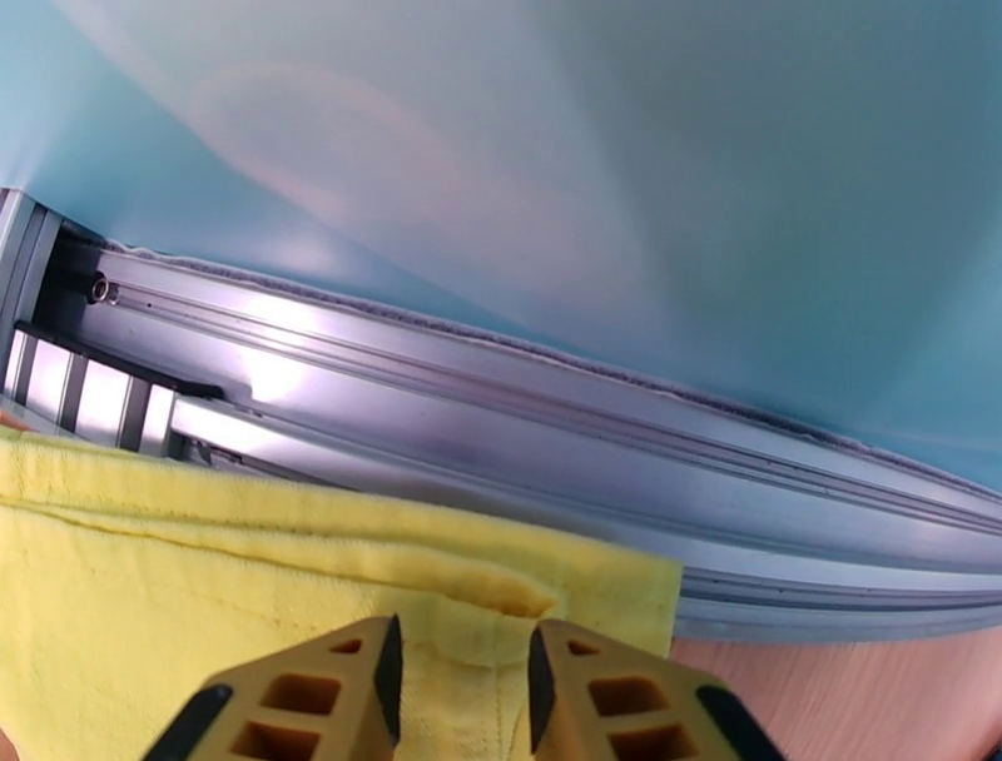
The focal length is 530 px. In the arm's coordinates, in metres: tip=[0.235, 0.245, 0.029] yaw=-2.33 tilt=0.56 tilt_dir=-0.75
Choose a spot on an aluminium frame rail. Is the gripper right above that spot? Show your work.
Aluminium frame rail: at (502, 424)
Going straight down, the gripper lands at: (481, 620)
Offset right in the picture: about 0.007 m
Offset up in the picture: about 0.042 m
Picture right, in the arm's axes = (cos(yaw), sin(yaw)) = (cos(-2.33), sin(-2.33)) = (-0.688, -0.725)
Picture up, in the arm's axes = (-sin(yaw), cos(yaw)) = (0.725, -0.688)
Move = offset right * picture right + offset up * picture up = 0.007 * (-0.688, -0.725) + 0.042 * (0.725, -0.688) = (0.026, -0.034) m
Target = tip + move = (0.235, 0.245) + (0.026, -0.034) = (0.261, 0.211) m
Distance to move = sqrt(0.026^2 + (-0.034)^2) = 0.043 m
Lined up (within 0.02 m)? 0.043 >= 0.02, so no
